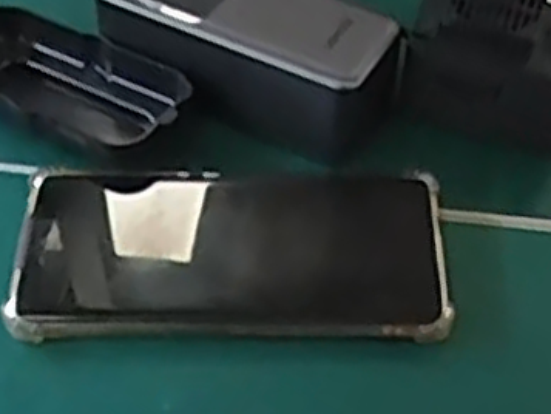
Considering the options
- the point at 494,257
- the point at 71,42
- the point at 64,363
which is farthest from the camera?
the point at 71,42

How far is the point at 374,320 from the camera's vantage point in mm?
384

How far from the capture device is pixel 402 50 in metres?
0.439

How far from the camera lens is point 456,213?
1.397 ft

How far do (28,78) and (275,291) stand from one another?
17.1 centimetres

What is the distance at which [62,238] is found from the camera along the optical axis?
1.319ft

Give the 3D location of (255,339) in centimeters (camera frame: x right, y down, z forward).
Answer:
(-0.7, 5.0, 38.2)

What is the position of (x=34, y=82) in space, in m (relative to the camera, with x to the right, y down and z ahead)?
(-0.111, -0.058, 0.478)

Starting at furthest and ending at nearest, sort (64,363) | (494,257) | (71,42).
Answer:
(71,42), (494,257), (64,363)

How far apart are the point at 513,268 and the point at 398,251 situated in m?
0.050

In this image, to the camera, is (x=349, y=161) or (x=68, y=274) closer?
(x=68, y=274)

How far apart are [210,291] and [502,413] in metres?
0.118

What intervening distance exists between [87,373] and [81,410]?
0.55 inches

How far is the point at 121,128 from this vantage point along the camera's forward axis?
0.464 meters

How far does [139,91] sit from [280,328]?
13.8 centimetres

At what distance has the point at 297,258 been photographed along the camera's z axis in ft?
1.306

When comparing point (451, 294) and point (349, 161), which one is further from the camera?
point (349, 161)

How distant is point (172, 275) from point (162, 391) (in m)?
0.045

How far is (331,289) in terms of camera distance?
0.390 metres

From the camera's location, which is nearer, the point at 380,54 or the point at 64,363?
the point at 64,363

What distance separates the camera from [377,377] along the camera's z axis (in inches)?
14.85

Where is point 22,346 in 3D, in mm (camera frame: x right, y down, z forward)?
(-95, 52, 384)

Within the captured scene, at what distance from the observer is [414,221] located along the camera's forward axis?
16.16 inches
